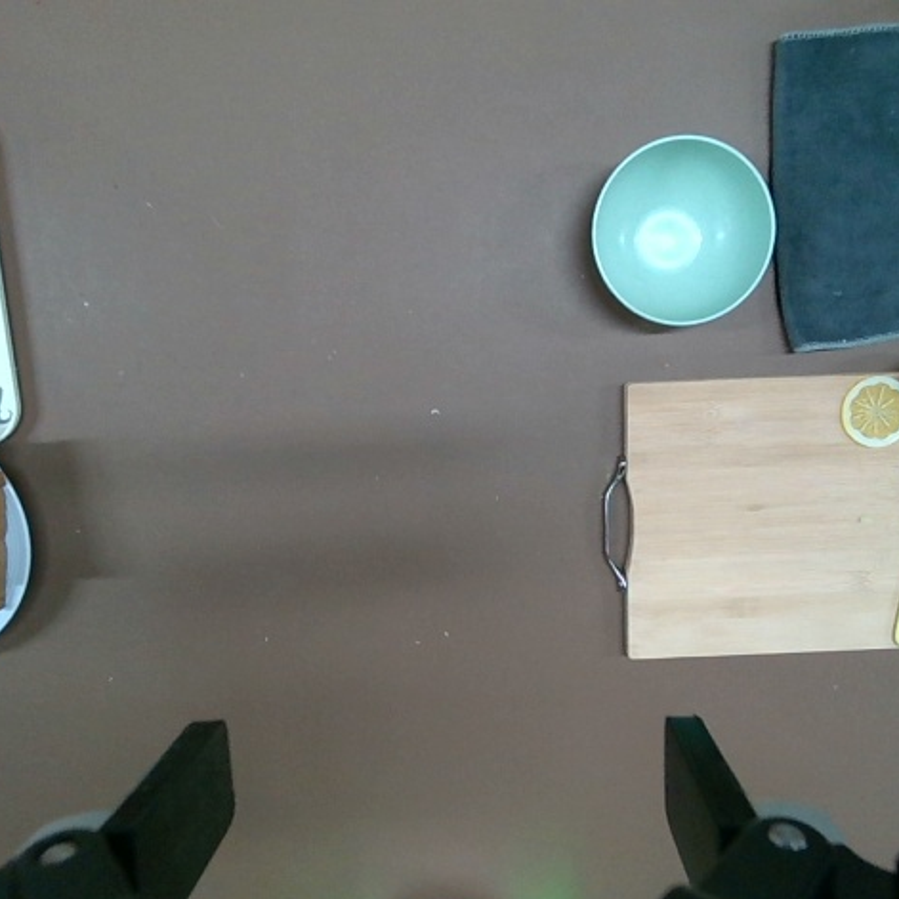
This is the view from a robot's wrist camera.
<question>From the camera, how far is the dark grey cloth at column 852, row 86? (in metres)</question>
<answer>0.56 m</answer>
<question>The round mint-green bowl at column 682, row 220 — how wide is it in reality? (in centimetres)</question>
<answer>13 cm</answer>
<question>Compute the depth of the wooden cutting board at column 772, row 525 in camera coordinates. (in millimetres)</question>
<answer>615 mm</answer>
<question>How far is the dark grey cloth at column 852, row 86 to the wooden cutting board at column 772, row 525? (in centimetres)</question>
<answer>35 cm</answer>
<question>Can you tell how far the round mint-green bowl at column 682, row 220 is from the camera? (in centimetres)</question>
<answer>57 cm</answer>
